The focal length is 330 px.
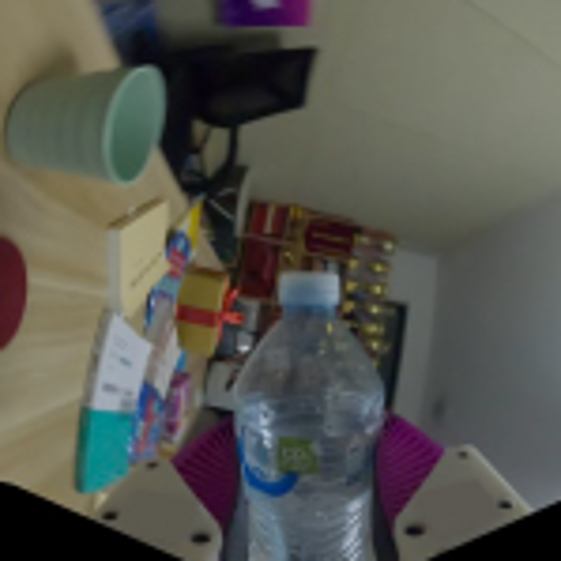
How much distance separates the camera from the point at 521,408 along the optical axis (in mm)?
1909

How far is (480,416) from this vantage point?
7.927ft

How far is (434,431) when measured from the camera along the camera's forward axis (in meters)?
3.106

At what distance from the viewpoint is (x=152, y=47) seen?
134.3 cm

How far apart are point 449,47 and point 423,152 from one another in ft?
3.164

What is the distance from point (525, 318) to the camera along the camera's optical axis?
6.917ft

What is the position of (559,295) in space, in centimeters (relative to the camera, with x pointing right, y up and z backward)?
(201.6, -11.1, -174.5)

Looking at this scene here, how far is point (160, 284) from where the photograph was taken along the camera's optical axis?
0.648 m

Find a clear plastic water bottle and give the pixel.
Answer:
(306, 427)

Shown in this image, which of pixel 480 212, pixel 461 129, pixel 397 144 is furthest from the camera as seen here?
pixel 480 212

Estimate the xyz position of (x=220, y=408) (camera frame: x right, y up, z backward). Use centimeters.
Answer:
(-66.2, -136.0, -329.7)

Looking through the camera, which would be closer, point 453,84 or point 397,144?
point 453,84

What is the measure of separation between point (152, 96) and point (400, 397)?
3.997m

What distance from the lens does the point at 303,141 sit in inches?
89.65

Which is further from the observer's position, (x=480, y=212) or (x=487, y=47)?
(x=480, y=212)

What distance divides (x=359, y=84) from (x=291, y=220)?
1.976 metres

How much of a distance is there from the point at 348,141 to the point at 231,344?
1.701m

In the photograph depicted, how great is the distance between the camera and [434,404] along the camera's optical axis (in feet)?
10.672

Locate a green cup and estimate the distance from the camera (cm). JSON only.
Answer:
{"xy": [92, 122], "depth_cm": 15.0}
